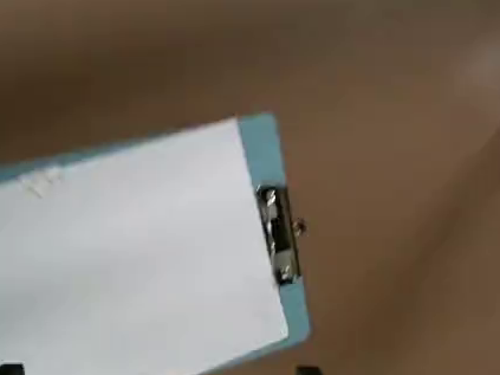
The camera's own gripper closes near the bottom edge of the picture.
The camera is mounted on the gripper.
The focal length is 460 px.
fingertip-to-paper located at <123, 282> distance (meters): 0.247
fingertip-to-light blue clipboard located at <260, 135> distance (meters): 0.300
